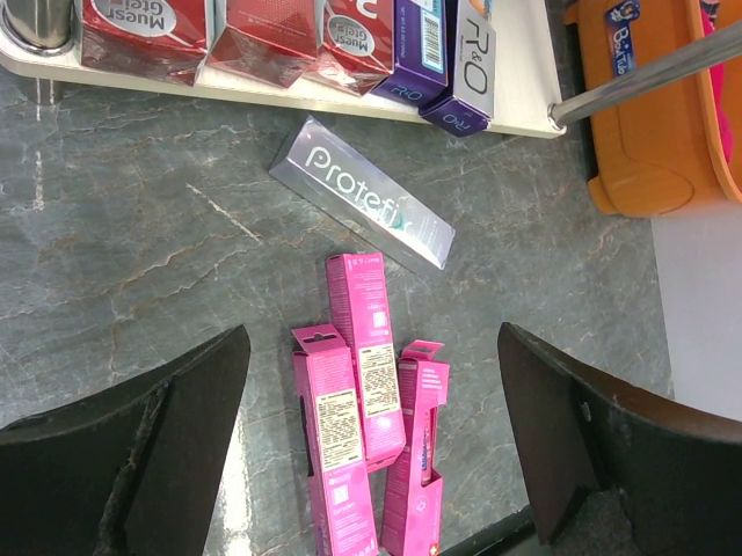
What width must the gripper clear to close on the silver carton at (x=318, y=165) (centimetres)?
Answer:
Maybe 5.4 centimeters.
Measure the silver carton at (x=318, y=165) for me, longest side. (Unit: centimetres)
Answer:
I'd put the silver carton at (x=318, y=165) at 17.1 centimeters.
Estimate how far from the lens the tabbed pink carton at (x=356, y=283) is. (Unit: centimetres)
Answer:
It's about 35.7 centimeters away.
